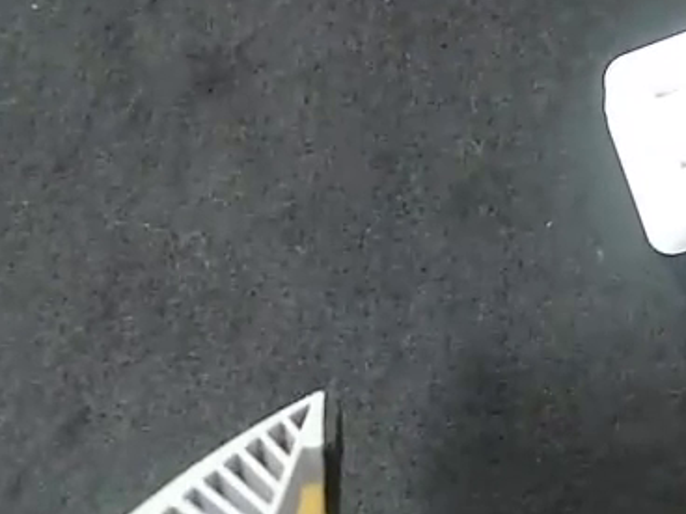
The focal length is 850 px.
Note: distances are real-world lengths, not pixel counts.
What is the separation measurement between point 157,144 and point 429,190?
0.056 m

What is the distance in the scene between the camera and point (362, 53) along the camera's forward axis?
0.539 feet

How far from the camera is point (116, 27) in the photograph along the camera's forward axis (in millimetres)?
181

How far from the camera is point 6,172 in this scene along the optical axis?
0.589 ft

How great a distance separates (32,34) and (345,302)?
92 mm

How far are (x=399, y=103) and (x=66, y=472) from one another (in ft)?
0.307

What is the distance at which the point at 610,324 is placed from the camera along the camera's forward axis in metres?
0.141

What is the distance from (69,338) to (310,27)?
0.077 m

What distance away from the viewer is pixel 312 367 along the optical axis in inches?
6.02

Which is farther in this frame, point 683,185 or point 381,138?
point 381,138

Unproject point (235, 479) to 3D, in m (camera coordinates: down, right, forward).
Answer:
(0.028, -0.013, 0.106)

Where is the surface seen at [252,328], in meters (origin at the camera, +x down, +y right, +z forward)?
(0.013, -0.017, 0.158)

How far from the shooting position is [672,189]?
0.409 feet

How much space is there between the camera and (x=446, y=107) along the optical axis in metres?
0.157

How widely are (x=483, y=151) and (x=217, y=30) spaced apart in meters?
0.061

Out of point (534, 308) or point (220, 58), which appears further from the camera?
point (220, 58)

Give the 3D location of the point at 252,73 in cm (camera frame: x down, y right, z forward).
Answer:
(-3.6, -1.8, 17.0)

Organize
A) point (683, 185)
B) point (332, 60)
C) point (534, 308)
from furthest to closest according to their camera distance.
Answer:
1. point (332, 60)
2. point (534, 308)
3. point (683, 185)

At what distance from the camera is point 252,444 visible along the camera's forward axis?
114 mm

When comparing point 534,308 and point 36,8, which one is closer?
point 534,308

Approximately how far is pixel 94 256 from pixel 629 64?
105mm

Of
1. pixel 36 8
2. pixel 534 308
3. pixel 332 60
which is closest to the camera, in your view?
pixel 534 308

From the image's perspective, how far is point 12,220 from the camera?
0.177 meters
